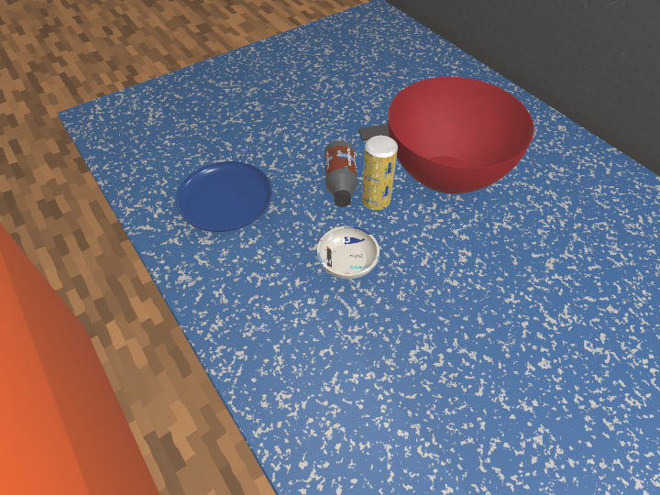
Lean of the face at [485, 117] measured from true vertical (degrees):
27
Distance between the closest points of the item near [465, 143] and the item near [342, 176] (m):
0.075
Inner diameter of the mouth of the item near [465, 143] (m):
0.244
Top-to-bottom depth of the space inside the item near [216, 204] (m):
0.012
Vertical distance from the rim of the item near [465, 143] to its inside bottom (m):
0.130
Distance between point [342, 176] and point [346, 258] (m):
0.151
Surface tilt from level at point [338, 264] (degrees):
0
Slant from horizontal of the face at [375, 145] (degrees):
0
